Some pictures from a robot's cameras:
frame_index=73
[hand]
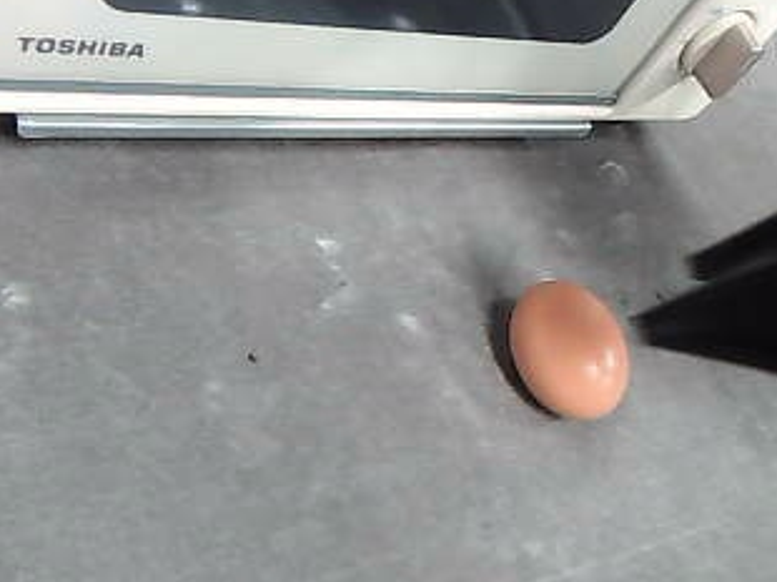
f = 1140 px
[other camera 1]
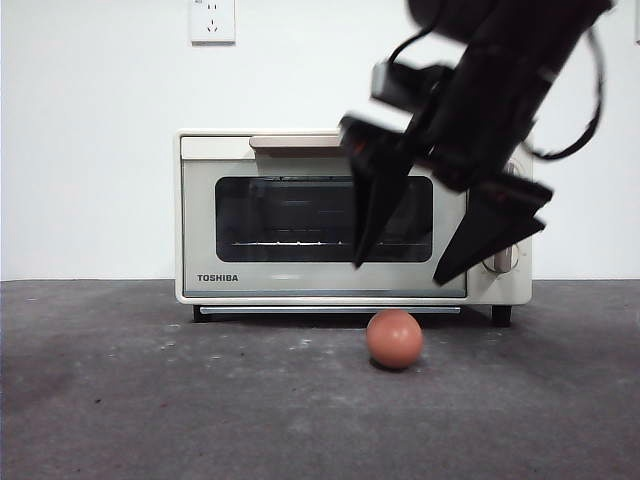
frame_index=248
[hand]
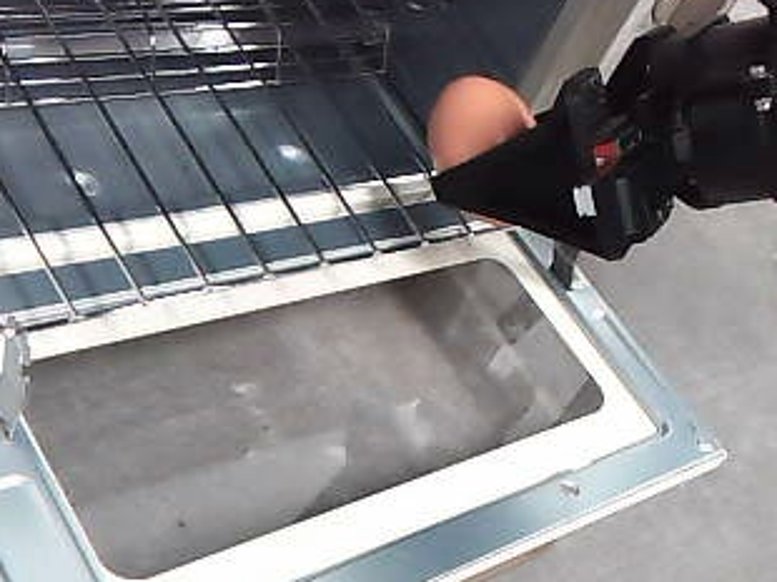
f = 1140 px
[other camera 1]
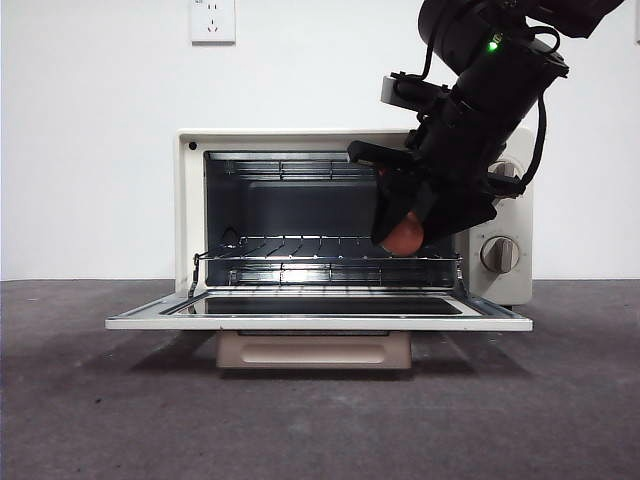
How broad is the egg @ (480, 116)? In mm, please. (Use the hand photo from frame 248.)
41 millimeters

